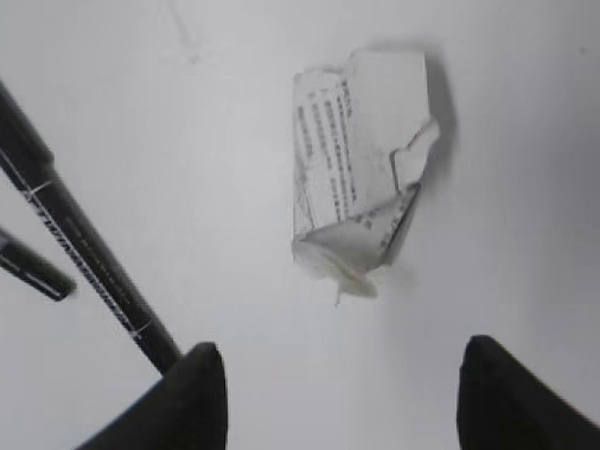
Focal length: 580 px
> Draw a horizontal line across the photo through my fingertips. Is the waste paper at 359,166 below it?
No.
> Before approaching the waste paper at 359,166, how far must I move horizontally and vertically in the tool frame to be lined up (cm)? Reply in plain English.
The sideways and vertical offset from the gripper's axis to the waste paper at 359,166 is 0.7 cm to the right and 2.4 cm up.
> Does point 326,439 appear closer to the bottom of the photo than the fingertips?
Yes.
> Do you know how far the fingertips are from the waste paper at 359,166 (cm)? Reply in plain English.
The distance separating the waste paper at 359,166 from the fingertips is 8.7 cm.
